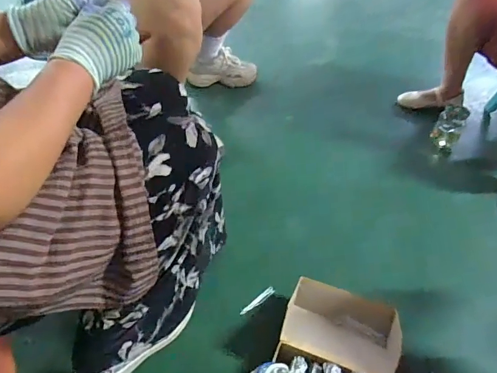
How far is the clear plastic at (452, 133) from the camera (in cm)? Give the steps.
Opposite edges: (459, 105), (436, 155)
Real size ~ 17.7 cm
Size in pixels = sqrt((459 - 436)**2 + (155 - 105)**2) = 55 px
Focal length ~ 400 px
Distance = focal length * real size / size in pixels = 400 * 17.7 / 55 = 128.7 cm
